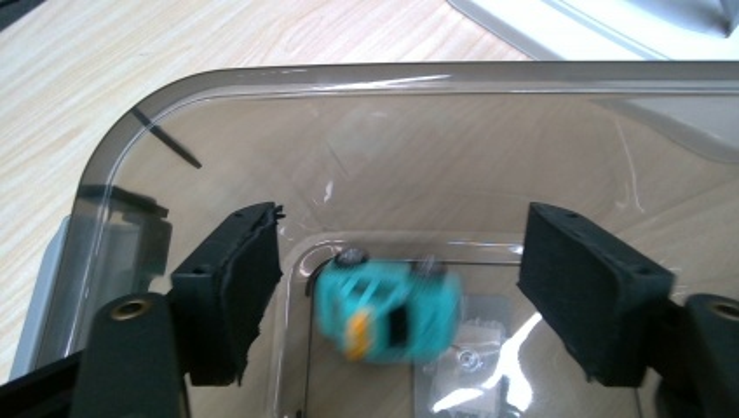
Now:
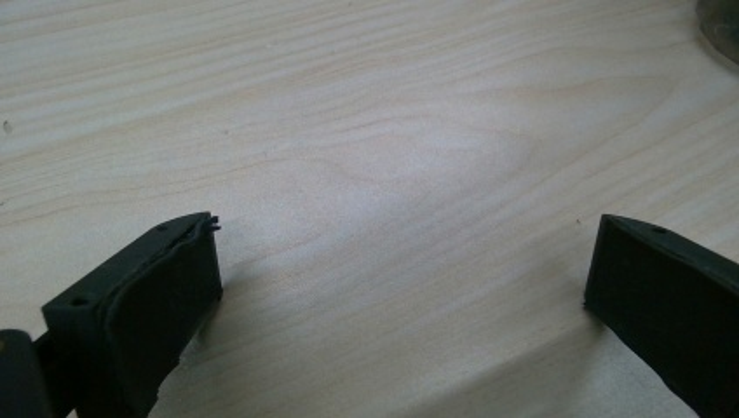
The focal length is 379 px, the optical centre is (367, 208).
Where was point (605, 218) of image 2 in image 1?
on the gripper
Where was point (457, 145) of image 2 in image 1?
out of view
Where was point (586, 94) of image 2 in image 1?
out of view
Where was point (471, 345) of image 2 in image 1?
out of view
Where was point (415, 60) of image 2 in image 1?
out of view
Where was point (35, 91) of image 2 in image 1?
out of view
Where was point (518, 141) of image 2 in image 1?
out of view
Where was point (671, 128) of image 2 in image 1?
out of view
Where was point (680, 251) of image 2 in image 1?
on the gripper
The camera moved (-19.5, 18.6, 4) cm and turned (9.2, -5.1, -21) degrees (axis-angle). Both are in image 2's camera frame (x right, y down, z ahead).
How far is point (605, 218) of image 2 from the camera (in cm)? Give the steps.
Match in image 1: it moves with the camera, so can't triangulate
Estimated depth ≈ 7.8 cm
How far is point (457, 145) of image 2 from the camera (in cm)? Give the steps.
Match in image 1: out of view, so can't triangulate
Estimated depth ≈ 11.5 cm
